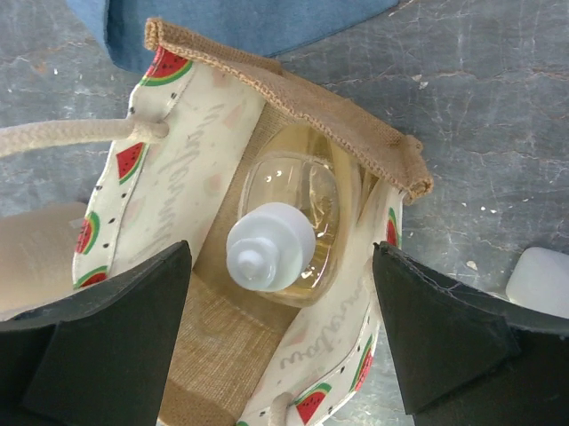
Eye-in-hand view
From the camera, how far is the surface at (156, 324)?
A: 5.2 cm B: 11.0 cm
B
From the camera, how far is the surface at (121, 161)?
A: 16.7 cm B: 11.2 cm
A
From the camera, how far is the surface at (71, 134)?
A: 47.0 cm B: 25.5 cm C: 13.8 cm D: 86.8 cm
C
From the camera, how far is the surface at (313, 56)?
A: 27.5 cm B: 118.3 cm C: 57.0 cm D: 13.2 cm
A
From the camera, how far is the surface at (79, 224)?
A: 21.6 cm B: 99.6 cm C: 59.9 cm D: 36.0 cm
D
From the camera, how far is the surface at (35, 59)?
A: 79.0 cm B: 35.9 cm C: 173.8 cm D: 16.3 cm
B
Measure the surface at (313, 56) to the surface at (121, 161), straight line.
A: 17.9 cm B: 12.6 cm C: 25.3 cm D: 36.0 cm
A
